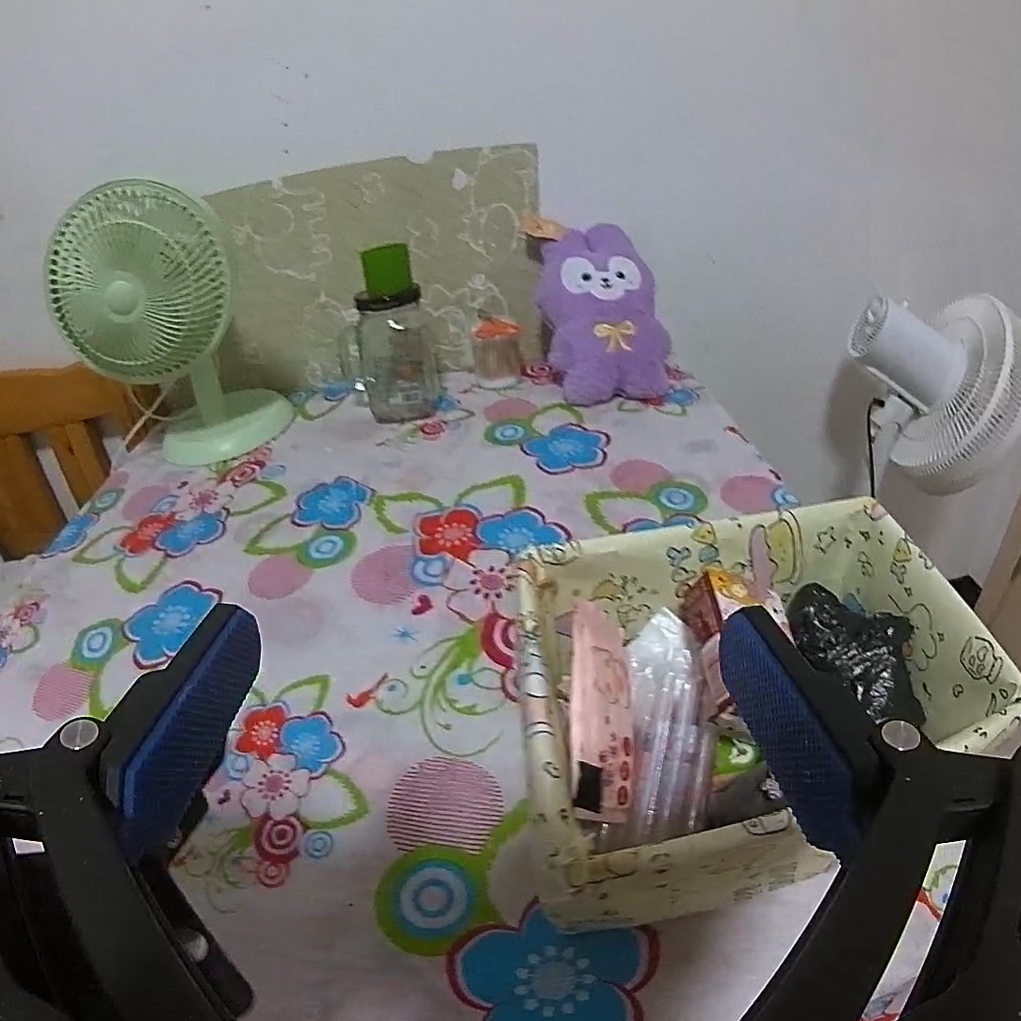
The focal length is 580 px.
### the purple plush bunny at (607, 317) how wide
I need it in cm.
About 13.3 centimetres, judging by the image.

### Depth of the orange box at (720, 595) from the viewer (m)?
The camera is 0.234 metres from the orange box at (720, 595).

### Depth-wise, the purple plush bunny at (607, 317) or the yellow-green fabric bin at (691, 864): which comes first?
I'd say the yellow-green fabric bin.

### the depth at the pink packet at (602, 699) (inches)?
Roughly 8.3 inches.

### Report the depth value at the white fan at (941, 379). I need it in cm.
Maybe 57.3 centimetres.

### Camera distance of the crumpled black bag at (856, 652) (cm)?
It's roughly 21.4 centimetres from the lens.

